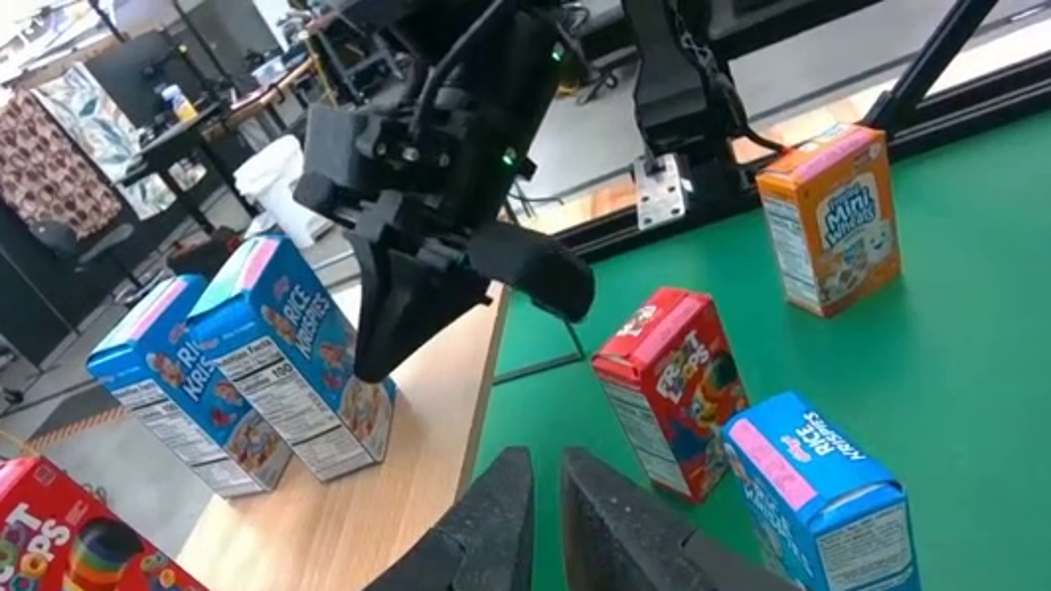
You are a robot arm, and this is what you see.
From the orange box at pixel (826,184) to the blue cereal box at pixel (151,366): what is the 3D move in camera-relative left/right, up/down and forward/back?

16.2 in to the left, then 4.9 in down, then 3.8 in back

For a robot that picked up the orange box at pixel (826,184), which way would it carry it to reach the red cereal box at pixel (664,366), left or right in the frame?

Left

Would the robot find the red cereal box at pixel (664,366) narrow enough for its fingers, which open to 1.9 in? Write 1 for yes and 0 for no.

0

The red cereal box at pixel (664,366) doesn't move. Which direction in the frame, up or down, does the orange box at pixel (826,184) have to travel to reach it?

Down

